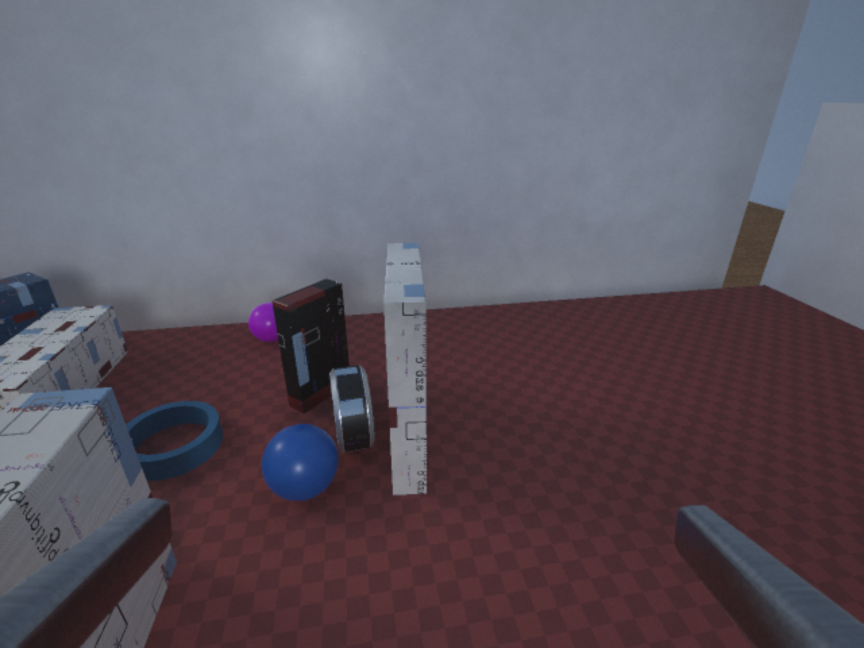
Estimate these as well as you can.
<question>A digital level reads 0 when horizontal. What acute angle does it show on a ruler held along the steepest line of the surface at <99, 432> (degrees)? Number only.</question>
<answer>90</answer>
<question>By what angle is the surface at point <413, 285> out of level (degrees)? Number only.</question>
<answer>0</answer>
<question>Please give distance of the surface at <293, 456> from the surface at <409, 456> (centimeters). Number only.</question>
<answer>9.8</answer>
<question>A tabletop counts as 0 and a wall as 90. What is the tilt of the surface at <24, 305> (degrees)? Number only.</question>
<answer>90</answer>
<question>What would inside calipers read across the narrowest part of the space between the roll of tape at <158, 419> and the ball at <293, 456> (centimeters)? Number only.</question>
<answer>8.1</answer>
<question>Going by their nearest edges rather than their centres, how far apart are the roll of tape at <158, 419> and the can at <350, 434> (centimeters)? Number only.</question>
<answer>11.8</answer>
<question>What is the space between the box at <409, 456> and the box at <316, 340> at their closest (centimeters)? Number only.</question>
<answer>6.9</answer>
